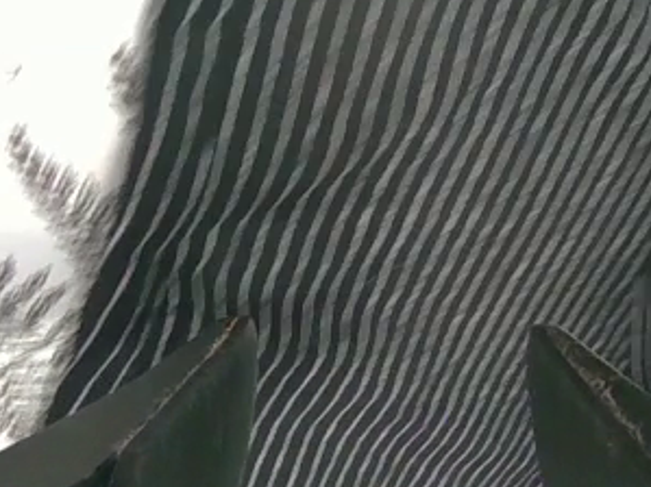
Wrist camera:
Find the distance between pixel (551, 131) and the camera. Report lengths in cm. Pixel (551, 131) sits about 17.9 centimetres away.
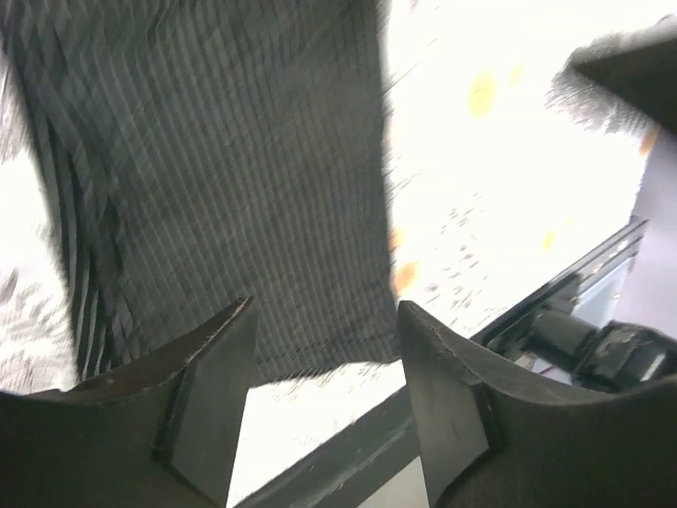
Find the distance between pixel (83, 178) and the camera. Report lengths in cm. Pixel (83, 178) sits about 16.1 centimetres away.
